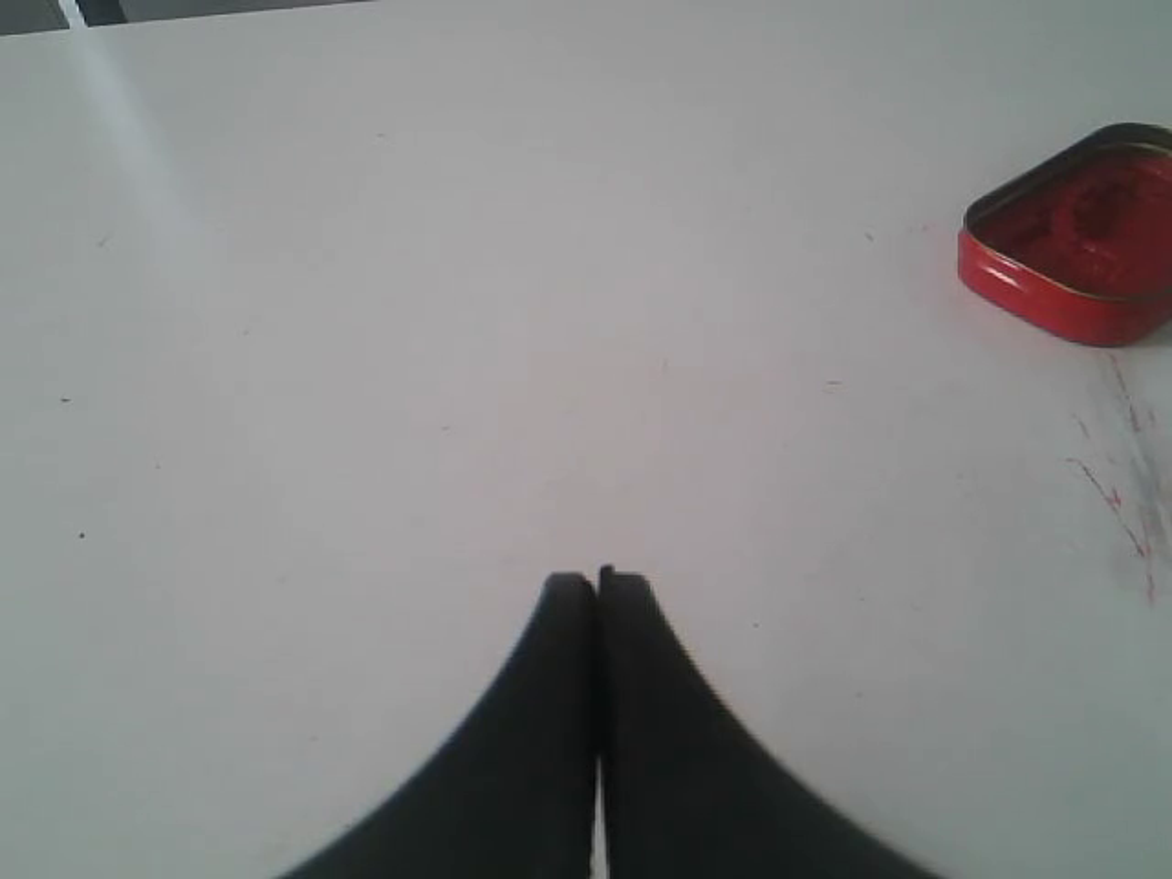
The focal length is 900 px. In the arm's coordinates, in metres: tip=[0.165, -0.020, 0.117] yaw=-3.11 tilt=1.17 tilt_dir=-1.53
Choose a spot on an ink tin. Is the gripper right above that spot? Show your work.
Ink tin: pixel (1083, 257)
Going straight down, the gripper lands: below the image
Error right in the image ≈ 0.189 m
Error up in the image ≈ 0.230 m
Image right, in the arm's axes = (cos(yaw), sin(yaw)) = (cos(-3.11), sin(-3.11)) = (-1.000, -0.032)
Image up, in the arm's axes = (-sin(yaw), cos(yaw)) = (0.032, -1.000)
Move = error right * image right + error up * image up = 0.189 * (-1.000, -0.032) + 0.230 * (0.032, -1.000) = (-0.182, -0.236) m
Goal = tip + move = (0.165, -0.020) + (-0.182, -0.236) = (-0.017, -0.256) m
Length of the move = sqrt((-0.182)^2 + (-0.236)^2) = 0.298 m
Lined up (within 0.02 m)? 0.298 >= 0.02, so no
